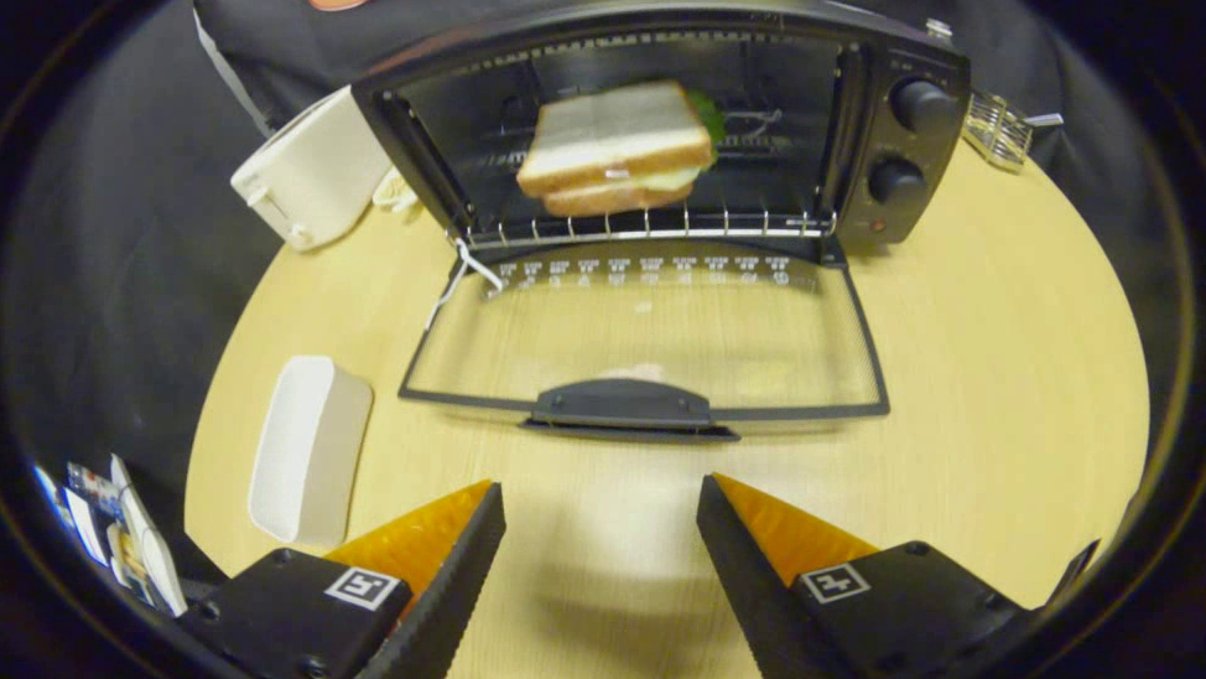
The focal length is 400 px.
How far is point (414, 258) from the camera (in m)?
0.352
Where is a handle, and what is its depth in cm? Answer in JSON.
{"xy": [624, 405], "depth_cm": 18.2}
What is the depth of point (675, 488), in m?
0.194
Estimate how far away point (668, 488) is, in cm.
19.4
